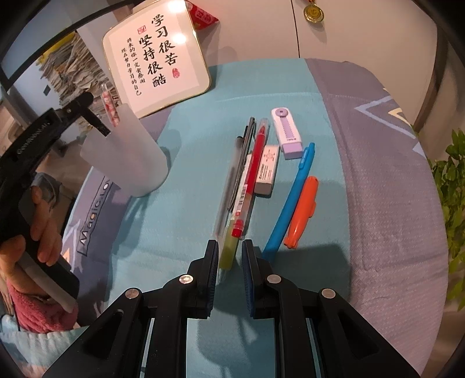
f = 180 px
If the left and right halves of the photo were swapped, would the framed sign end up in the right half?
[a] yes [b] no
a

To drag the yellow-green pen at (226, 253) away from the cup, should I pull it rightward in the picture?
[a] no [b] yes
b

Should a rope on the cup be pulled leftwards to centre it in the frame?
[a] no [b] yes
a

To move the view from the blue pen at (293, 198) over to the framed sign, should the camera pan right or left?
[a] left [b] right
a

